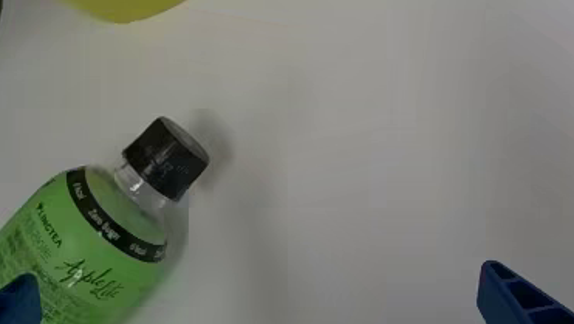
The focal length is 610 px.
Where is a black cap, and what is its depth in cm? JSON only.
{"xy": [169, 158], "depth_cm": 24.4}
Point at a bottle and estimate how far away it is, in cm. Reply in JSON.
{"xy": [92, 251], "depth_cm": 23.2}
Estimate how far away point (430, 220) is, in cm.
22.8
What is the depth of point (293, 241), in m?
0.252
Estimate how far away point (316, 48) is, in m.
0.283
